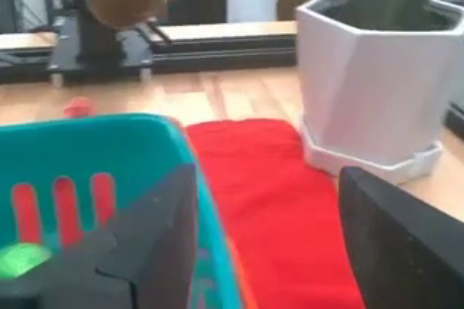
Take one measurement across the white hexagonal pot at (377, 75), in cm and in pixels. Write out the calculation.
True size: about 12.2 cm
Edges: (301, 82), (451, 94)
Apparent size = sqrt((451 - 301)^2 + (94 - 82)^2) = 150 px
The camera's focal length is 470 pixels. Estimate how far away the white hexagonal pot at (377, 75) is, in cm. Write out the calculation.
Distance = focal length * true size / apparent size = 470 * 12.2 / 150 = 38.2 cm
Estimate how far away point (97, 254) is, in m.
0.066
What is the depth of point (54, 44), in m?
0.667
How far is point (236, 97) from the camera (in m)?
0.557
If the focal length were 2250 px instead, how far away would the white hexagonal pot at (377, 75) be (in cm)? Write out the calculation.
Distance = focal length * true size / apparent size = 2250 * 12.2 / 150 = 183.0 cm
